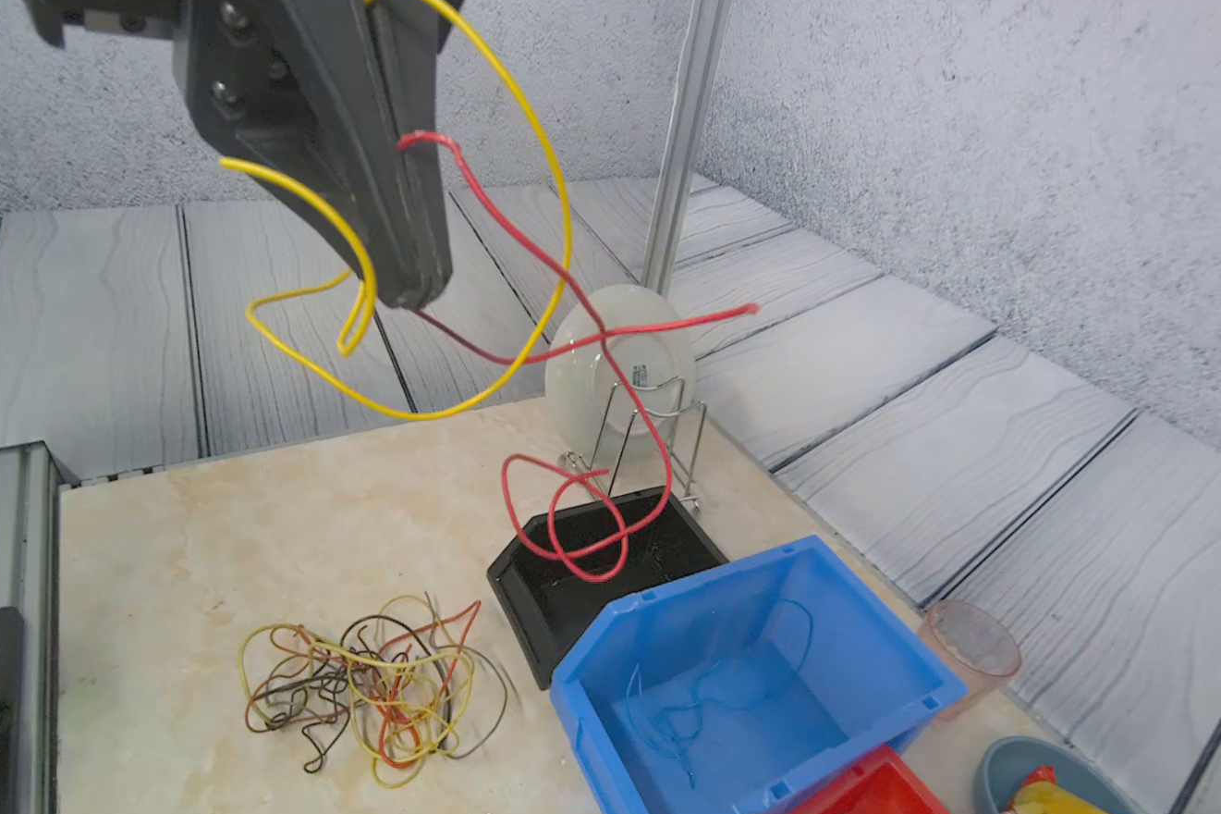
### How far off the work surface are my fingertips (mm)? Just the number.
340

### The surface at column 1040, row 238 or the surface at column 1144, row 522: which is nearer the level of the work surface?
surface at column 1144, row 522

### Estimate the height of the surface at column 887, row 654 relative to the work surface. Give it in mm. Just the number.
88

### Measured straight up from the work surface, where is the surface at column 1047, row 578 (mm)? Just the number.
94

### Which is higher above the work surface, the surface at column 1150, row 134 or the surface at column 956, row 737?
surface at column 1150, row 134

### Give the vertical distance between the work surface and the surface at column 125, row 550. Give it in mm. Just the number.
0

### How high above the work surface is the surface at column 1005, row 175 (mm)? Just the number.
341

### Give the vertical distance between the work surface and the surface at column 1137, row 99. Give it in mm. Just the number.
405

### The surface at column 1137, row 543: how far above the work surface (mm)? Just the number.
160

